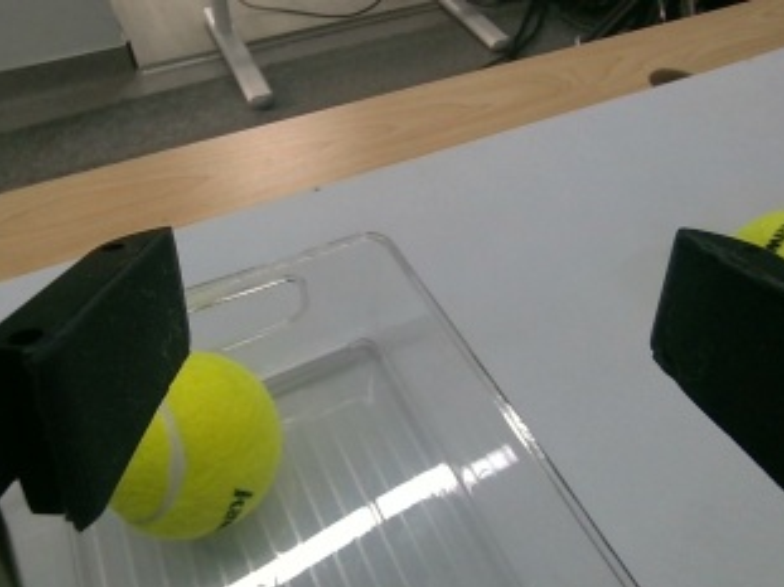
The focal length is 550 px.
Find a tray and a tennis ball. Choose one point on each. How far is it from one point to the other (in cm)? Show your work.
Tray: at (419, 510), depth ~ 22.3 cm
Tennis ball: at (197, 477), depth ~ 17.4 cm
Difference in the image plane ~ 8.0 cm
Depth difference = 22.3 - 17.4 = 4.9 cm
Total distance = sqrt(difference in the image plane**2 + depth difference**2) = sqrt(8.0**2 + 4.9**2) = 9.4 cm
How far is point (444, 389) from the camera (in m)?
0.26
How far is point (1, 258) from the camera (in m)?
0.32
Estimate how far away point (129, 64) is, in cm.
150.2
